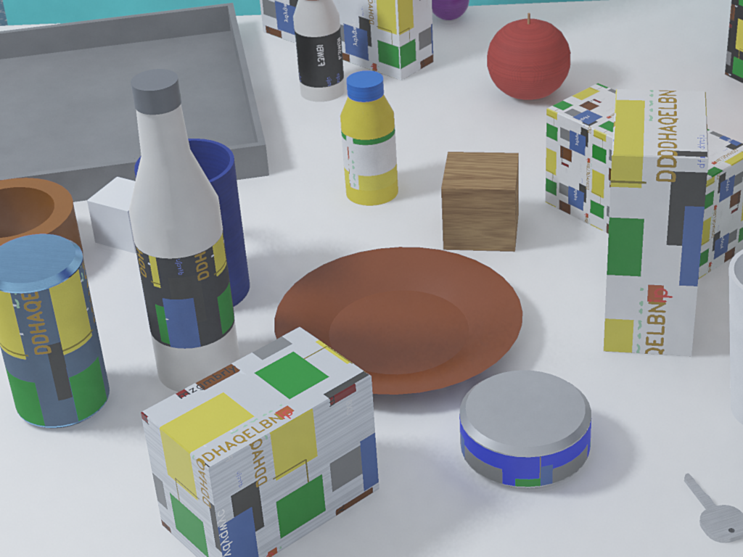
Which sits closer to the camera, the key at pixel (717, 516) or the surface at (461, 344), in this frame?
key at pixel (717, 516)

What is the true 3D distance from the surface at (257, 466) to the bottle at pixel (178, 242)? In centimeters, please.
18.1

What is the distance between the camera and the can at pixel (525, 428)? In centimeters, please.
92.6

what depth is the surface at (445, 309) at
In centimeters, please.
108.9

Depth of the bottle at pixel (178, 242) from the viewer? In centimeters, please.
95.8

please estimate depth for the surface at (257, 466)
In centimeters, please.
85.0

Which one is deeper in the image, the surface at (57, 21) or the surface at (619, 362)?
surface at (57, 21)

